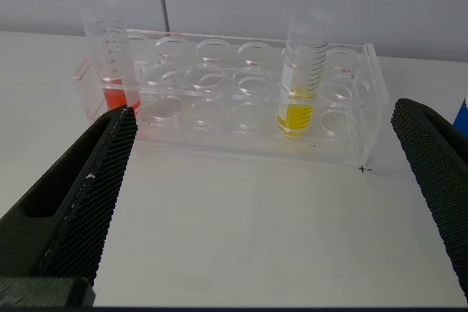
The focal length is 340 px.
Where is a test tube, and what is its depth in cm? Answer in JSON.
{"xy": [102, 15], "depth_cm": 24.7}
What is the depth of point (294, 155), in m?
0.298
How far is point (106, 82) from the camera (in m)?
0.269
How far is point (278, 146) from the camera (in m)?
0.303
